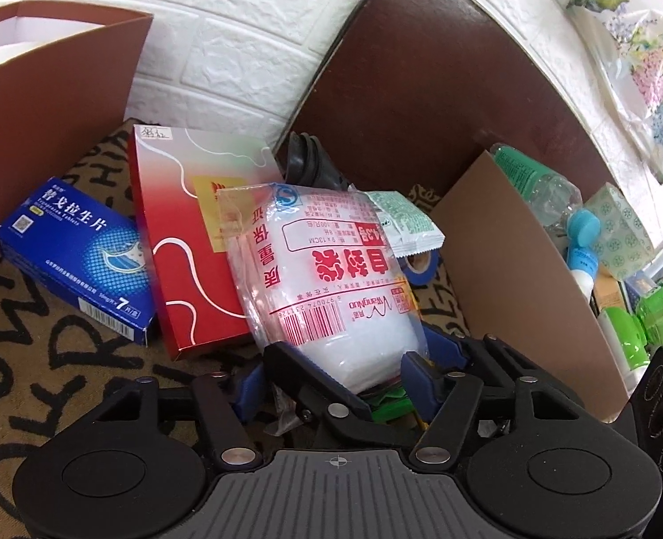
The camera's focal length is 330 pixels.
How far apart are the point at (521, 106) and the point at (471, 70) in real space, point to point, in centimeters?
approximately 8.2 cm
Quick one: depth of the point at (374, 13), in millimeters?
approximately 221 mm
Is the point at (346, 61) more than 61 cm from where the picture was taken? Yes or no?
no
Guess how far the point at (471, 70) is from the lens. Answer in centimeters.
approximately 26.3 cm
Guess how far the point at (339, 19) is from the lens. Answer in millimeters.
approximately 233 mm
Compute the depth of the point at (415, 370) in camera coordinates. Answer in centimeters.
approximately 11.5 cm
